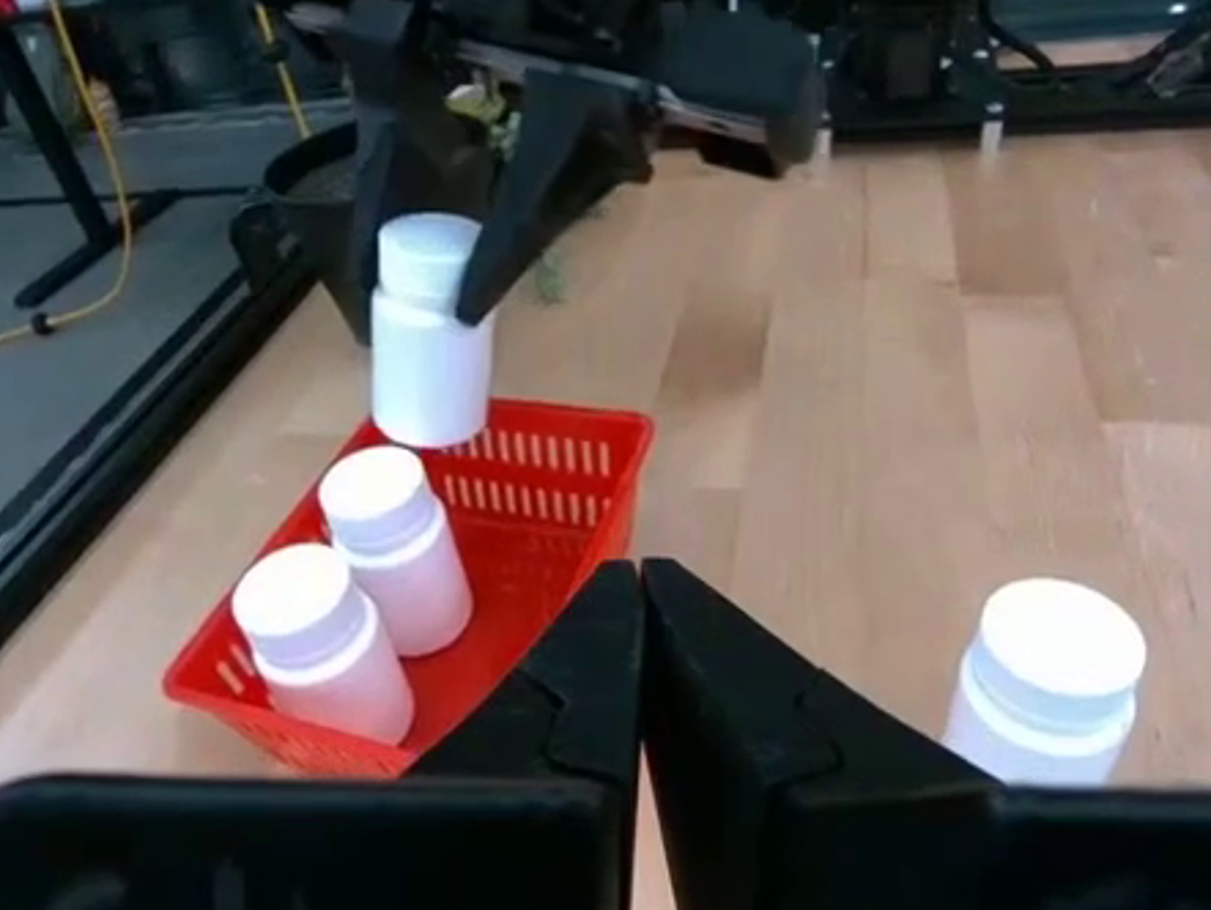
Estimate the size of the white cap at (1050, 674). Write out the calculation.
Physical span ~ 3.8 cm
Edges: (1034, 725), (1081, 584)
Apparent span = sqrt((1081 - 1034)**2 + (725 - 584)**2) = 149 px
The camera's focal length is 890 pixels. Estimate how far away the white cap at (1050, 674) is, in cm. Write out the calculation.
Distance from the camera = focal length * physical span / apparent span = 890 * 3.8 / 149 = 22.7 cm
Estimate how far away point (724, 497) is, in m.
0.367
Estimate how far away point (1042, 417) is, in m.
0.374
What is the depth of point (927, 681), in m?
0.287
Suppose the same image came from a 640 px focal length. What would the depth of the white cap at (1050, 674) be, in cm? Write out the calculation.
Distance from the camera = focal length * physical span / apparent span = 640 * 3.8 / 149 = 16.3 cm
